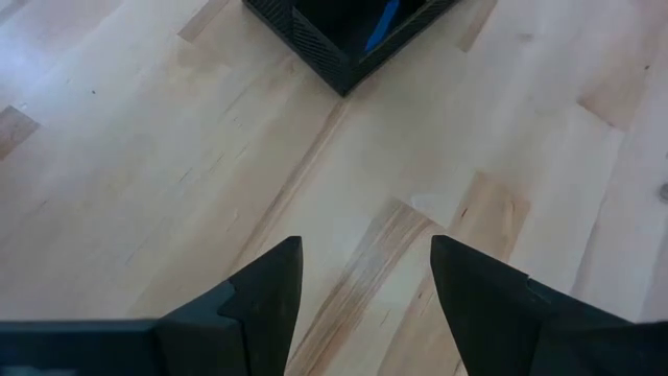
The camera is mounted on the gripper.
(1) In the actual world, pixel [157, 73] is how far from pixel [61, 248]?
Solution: 11.8 centimetres.
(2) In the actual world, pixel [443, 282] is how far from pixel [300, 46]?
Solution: 18.3 centimetres.
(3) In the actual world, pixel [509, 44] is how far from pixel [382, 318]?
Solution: 22.5 centimetres.
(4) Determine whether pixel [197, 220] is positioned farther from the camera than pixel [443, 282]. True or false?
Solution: True.
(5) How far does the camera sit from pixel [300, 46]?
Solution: 22.2 centimetres.
